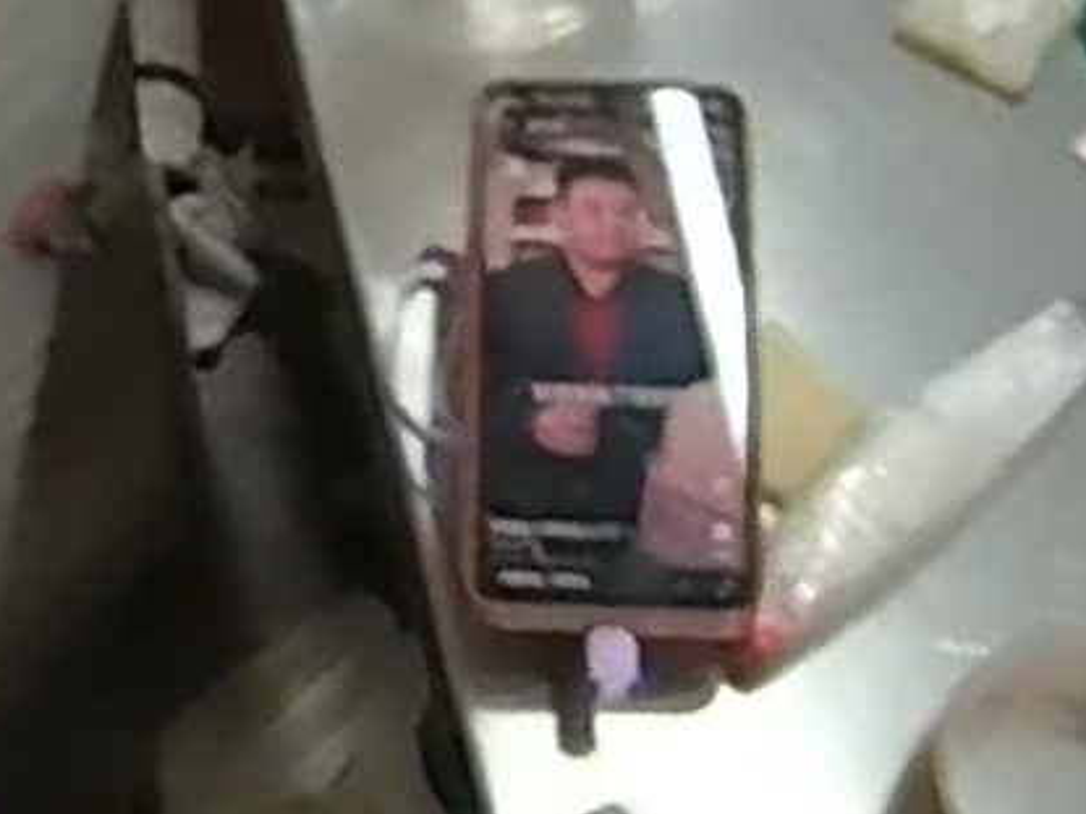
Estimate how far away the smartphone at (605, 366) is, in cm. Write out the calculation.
Opposite edges: (598, 83), (609, 628)
Real size across the line of sight ≈ 14.6 cm
Size in pixels = √((609 − 598)² + (628 − 83)²) = 545 px
Focal length ≈ 2030 px
Distance from the camera = focal length × real size / size in pixels = 2030 × 14.6 / 545 = 54.4 cm
